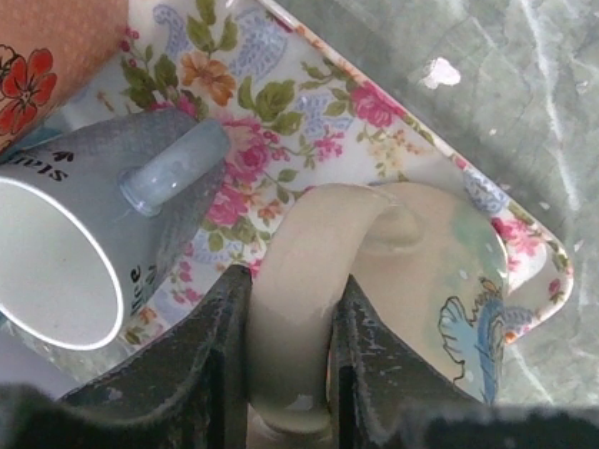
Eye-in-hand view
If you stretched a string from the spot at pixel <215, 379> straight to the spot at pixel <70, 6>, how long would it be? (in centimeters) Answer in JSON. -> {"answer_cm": 16}
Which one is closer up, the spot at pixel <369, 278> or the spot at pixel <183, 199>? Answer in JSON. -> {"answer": "spot at pixel <369, 278>"}
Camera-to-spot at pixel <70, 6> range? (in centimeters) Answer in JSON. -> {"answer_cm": 20}
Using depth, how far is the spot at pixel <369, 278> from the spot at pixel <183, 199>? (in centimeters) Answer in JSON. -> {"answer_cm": 8}
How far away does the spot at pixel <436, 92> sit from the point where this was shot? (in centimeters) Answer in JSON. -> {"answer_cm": 22}
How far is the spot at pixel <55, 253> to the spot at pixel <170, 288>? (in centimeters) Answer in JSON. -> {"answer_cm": 10}
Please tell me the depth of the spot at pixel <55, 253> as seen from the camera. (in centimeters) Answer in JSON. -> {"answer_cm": 23}
